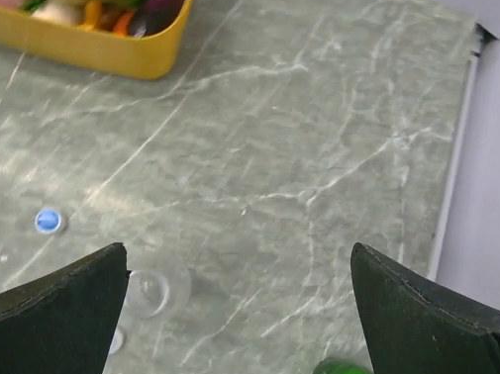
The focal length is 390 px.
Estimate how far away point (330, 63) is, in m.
0.565
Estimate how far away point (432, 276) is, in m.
0.536
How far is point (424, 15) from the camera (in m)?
0.604
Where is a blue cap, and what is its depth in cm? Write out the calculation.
Position in the image: (50, 221)
Opposite edges: (35, 221), (62, 221)
Size in the image = 62 − 35 = 27 px
True size ≈ 3.3 cm
Distance from the camera = focal length × true size / size in the image = 390 × 3.3 / 27 = 47.7 cm
